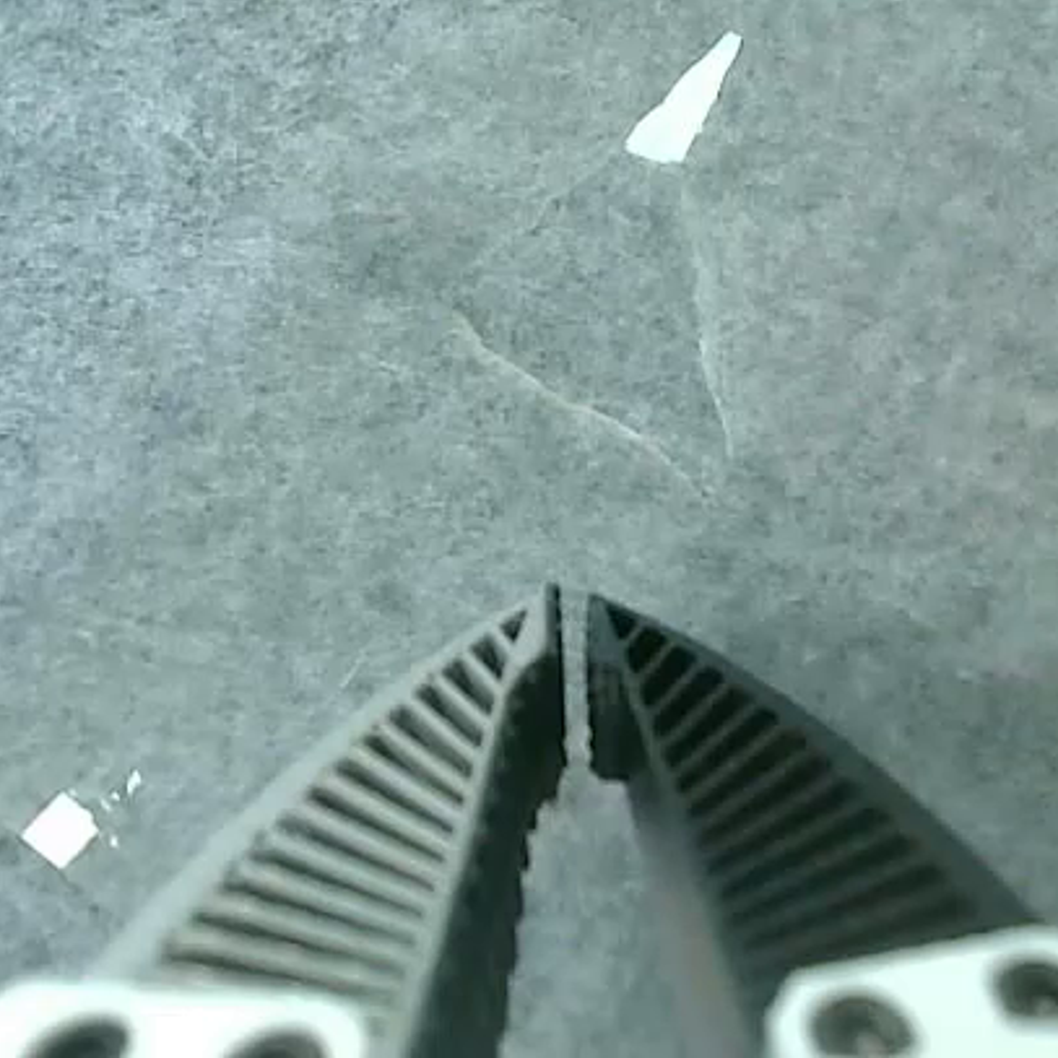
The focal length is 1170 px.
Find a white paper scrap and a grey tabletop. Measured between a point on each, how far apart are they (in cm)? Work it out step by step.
White paper scrap: pixel (682, 102), depth ≈ 17.9 cm
Grey tabletop: pixel (191, 282), depth ≈ 17.4 cm
Gap across the image ≈ 7.8 cm
Depth gap = 17.9 - 17.4 = 0.5 cm
Straight-line distance = sqrt(gap across the image^2 + depth gap^2) = sqrt(7.8^2 + 0.5^2) = 7.8 cm
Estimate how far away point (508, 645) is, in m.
0.120
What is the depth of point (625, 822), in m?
0.149
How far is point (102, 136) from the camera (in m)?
0.182
